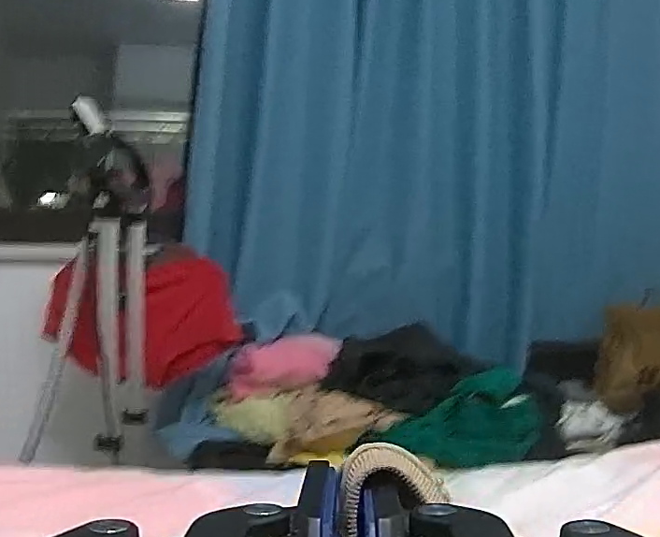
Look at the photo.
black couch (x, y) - Not in view
camera depth of the spot at x=287, y=271 - 1.75 m
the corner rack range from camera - Corner rack not found
line length the spot at x=653, y=38 to the brown bag @ x=648, y=352 - 1.03 m
